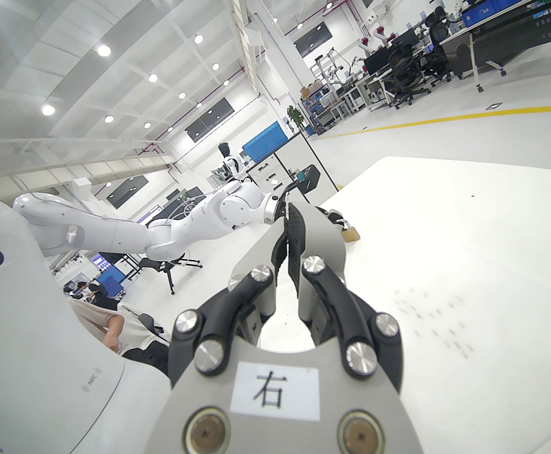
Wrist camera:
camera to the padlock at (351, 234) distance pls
It's about 1.5 feet away.
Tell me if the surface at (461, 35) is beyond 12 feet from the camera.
no
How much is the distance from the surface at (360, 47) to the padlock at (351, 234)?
approx 21.7 feet
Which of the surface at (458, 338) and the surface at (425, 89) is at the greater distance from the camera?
Probably the surface at (425, 89).
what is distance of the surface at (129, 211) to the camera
Around 18.7 feet.
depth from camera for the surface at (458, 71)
About 9.1 feet.
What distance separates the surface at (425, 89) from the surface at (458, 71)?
The distance is about 2.1 feet.
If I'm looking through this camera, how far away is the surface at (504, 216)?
The depth is 0.9 feet.
